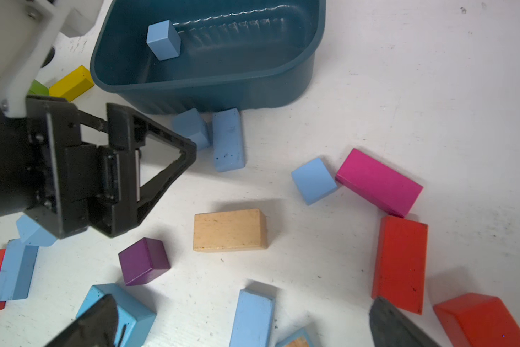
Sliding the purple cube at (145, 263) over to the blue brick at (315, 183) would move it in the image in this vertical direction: up.
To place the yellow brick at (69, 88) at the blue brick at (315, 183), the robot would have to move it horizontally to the right in the image.
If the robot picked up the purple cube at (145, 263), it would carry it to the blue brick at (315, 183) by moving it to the right in the frame.
